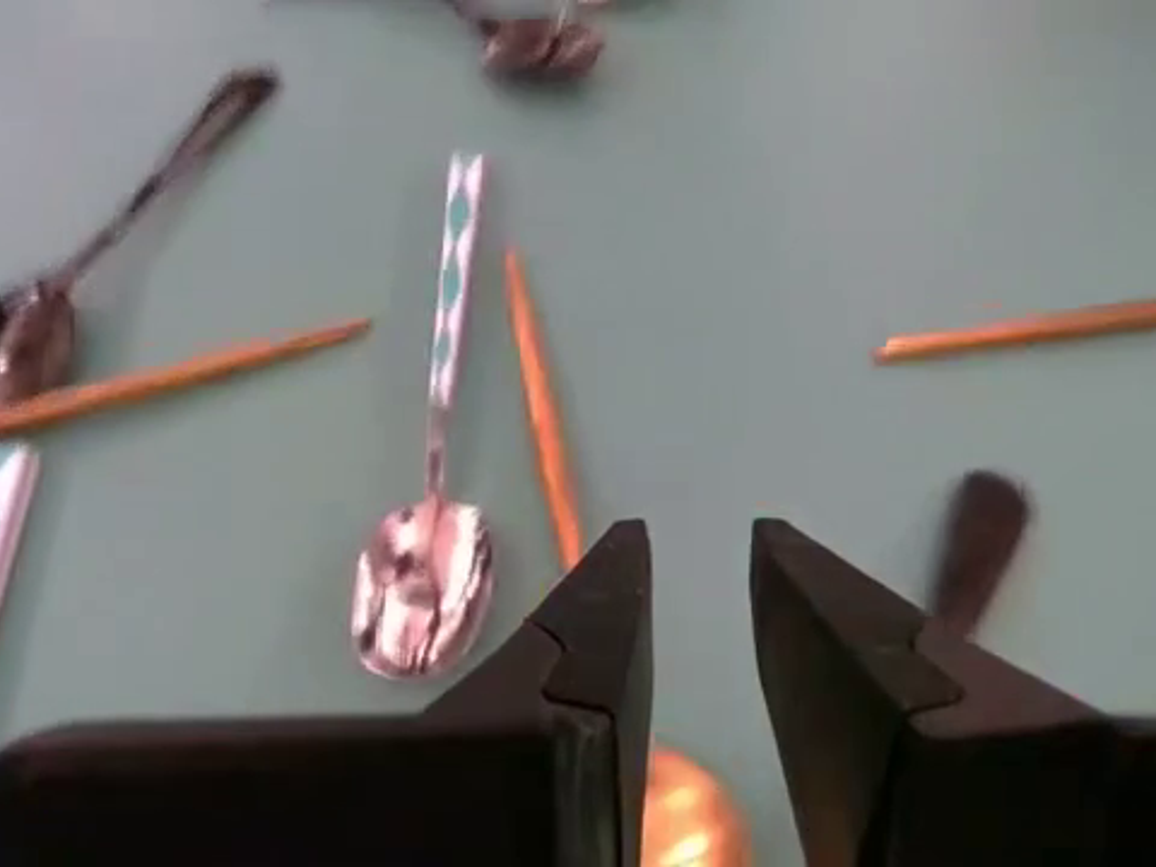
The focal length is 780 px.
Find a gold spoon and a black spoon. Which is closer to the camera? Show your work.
Gold spoon: pixel (694, 827), depth ≈ 17.3 cm
Black spoon: pixel (988, 506), depth ≈ 21.8 cm
Compare the depths: 17.3 < 21.8
Closer to the camera: gold spoon
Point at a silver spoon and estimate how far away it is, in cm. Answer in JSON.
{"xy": [427, 557], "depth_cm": 20.5}
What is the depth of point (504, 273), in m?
0.261
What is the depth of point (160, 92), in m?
0.302
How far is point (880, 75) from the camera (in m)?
0.299
